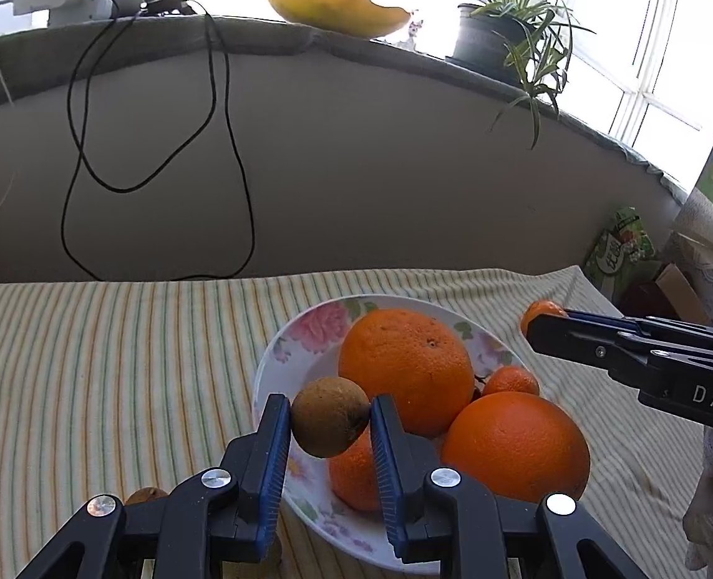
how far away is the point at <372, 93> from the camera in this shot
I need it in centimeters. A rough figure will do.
41 cm
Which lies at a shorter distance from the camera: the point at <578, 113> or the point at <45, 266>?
the point at <45, 266>
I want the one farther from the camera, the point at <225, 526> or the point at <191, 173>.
the point at <191, 173>
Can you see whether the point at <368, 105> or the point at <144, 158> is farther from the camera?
the point at <368, 105>
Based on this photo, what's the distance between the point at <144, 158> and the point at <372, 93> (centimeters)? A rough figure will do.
27 cm
